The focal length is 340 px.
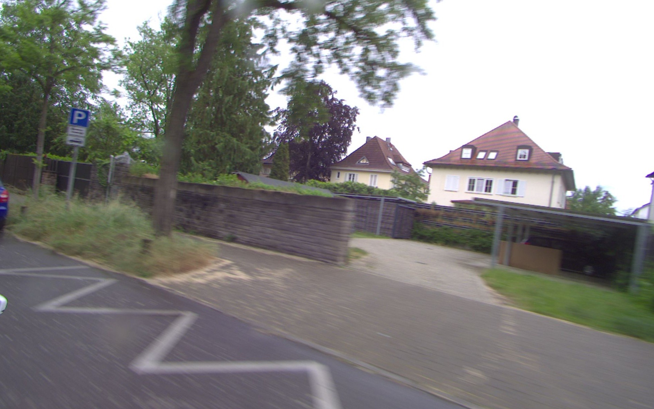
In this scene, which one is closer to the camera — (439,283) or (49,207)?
(439,283)

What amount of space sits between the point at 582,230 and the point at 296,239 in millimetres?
17188

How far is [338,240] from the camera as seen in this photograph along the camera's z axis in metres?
8.67

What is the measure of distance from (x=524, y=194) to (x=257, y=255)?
31.3m

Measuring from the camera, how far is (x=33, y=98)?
25153 millimetres

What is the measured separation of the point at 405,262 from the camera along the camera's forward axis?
11.5 meters

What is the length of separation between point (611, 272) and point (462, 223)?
25.5ft

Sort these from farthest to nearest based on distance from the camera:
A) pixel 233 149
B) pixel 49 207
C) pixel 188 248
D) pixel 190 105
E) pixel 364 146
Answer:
pixel 364 146 > pixel 233 149 > pixel 49 207 > pixel 190 105 > pixel 188 248

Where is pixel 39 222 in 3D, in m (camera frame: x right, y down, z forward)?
(-6.79, 0.40, 8.09)

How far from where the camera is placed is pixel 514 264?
14869 millimetres

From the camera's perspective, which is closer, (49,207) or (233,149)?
(49,207)

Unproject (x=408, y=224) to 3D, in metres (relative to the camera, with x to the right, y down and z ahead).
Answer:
(5.59, 1.31, 23.28)

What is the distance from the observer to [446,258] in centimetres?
1487

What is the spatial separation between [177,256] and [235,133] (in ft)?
67.5

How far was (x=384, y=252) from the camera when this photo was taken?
13.2m

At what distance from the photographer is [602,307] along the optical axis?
730 cm

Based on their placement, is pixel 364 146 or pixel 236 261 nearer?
pixel 236 261

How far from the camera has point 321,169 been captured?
4973 centimetres

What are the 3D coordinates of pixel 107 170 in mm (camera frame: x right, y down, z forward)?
(-9814, -1468, 15399)

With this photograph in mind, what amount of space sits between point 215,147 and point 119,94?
12.3m

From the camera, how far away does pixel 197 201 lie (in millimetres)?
11570

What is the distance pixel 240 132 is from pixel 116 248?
73.5 ft

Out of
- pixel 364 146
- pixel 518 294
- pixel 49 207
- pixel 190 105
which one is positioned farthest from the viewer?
pixel 364 146
